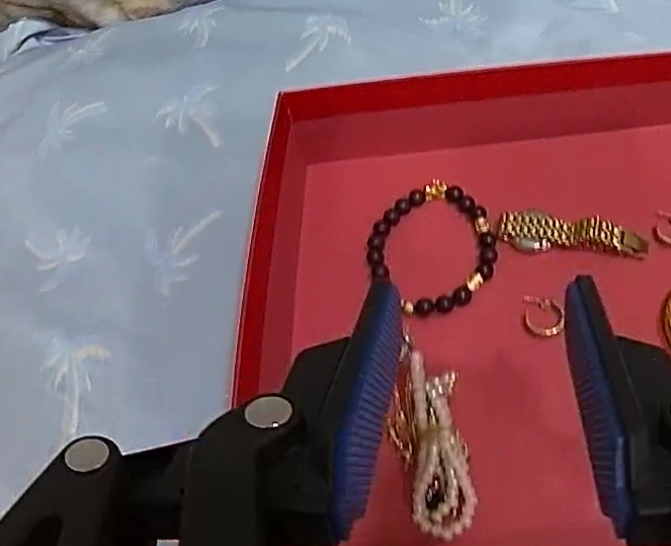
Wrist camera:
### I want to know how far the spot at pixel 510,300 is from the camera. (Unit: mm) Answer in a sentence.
The distance between the lens and the spot at pixel 510,300 is 254 mm.

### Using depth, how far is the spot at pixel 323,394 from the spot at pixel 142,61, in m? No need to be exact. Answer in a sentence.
The 3D distance between the spot at pixel 323,394 and the spot at pixel 142,61 comes to 0.36 m.

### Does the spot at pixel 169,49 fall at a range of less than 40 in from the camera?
yes

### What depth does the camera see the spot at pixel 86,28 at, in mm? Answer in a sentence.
The distance from the camera to the spot at pixel 86,28 is 467 mm.

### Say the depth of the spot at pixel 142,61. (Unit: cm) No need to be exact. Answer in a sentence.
The spot at pixel 142,61 appears at a camera distance of 39 cm.

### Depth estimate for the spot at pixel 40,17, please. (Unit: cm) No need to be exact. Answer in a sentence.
The estimated depth of the spot at pixel 40,17 from the camera is 46 cm.

